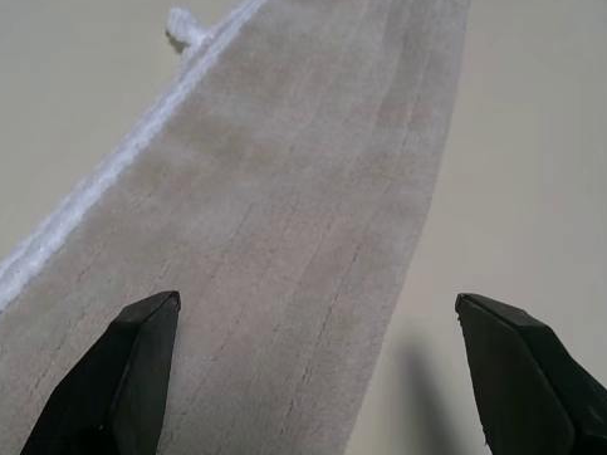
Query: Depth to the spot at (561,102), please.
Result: roughly 23.6 cm
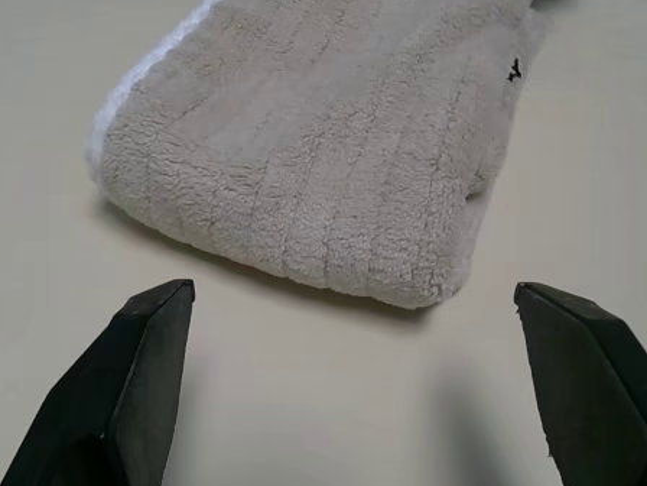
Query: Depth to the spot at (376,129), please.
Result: roughly 18.7 cm
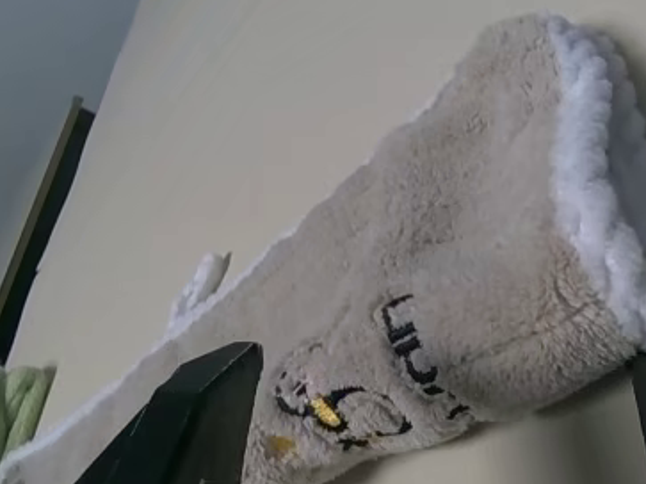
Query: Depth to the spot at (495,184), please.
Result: roughly 14.3 cm
